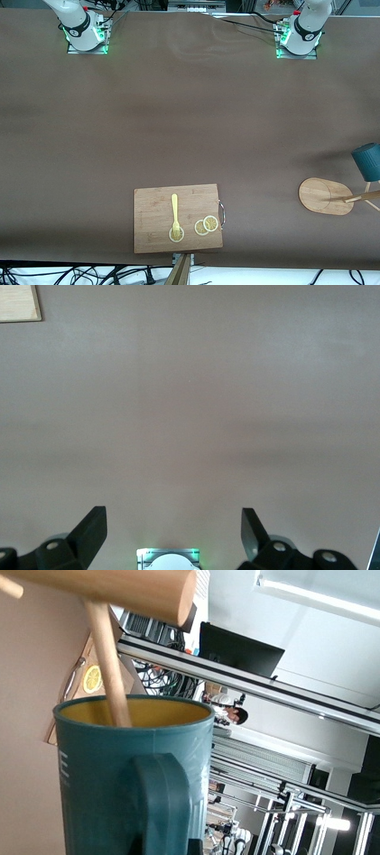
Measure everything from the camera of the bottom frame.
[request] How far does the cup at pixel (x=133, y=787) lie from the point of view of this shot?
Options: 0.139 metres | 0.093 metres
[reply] 0.139 metres
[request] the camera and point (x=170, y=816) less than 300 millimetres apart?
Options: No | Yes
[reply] Yes
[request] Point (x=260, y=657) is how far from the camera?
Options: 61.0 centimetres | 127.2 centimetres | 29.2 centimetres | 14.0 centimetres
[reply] 127.2 centimetres
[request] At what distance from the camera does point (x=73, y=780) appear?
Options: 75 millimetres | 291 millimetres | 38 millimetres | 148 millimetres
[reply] 148 millimetres
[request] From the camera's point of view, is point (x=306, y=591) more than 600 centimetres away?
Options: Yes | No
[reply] No
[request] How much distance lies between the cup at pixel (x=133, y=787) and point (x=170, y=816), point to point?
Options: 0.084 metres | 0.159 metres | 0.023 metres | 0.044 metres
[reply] 0.023 metres
